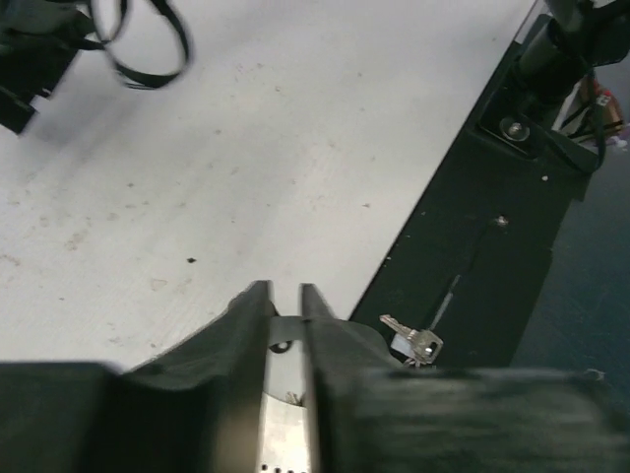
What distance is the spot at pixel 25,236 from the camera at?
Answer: approximately 34.1cm
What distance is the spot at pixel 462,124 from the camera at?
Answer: approximately 44.2cm
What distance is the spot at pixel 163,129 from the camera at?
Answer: approximately 39.5cm
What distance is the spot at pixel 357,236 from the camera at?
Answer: approximately 38.2cm
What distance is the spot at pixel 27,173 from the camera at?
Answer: approximately 36.1cm
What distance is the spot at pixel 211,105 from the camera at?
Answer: approximately 41.0cm
